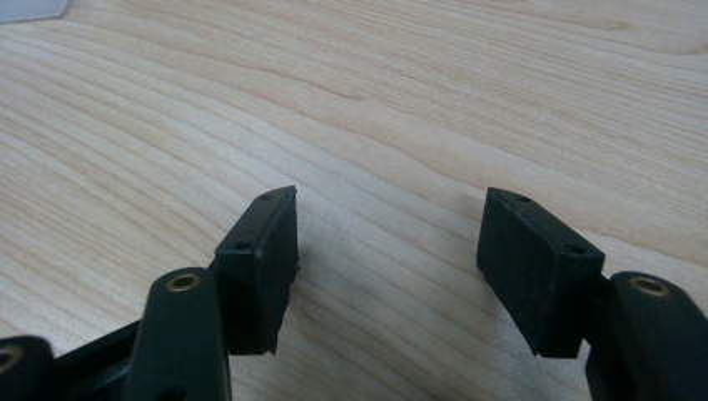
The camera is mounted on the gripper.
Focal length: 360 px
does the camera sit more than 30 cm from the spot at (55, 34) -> no
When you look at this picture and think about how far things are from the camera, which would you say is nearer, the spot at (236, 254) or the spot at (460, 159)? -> spot at (236, 254)
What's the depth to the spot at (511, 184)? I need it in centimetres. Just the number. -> 12.4
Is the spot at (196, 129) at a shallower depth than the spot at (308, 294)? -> no
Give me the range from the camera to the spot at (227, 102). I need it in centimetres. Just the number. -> 14.1
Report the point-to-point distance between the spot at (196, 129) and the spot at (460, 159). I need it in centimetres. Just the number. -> 9.7
